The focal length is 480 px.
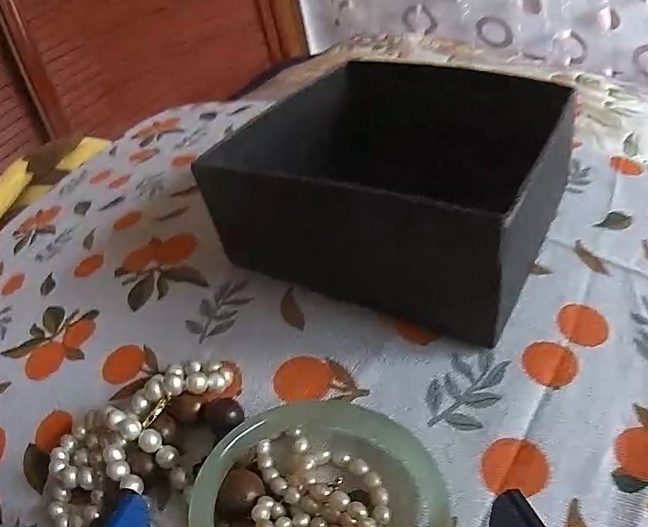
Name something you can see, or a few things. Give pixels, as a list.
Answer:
- green jade bangle [213,491]

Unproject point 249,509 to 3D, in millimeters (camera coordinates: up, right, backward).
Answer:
(-68, -21, -120)

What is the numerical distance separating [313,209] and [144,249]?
0.132 metres

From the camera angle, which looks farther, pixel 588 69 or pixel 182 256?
pixel 588 69

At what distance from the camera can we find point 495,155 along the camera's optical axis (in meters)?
0.236

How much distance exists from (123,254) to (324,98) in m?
0.139

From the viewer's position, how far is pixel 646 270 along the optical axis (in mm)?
178

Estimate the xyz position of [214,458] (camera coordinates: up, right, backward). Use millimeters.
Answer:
(-55, -31, -126)

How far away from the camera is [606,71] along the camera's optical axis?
1633mm

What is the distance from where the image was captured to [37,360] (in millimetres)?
206

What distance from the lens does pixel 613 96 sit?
96.6cm

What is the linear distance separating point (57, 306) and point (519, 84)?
0.263 m

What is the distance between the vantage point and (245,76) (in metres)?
1.236

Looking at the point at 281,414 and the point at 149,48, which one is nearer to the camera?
the point at 281,414

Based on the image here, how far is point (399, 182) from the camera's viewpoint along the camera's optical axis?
0.850 ft

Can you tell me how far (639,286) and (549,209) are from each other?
50mm

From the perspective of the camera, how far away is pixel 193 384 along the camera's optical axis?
0.506ft

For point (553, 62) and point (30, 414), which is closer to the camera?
point (30, 414)
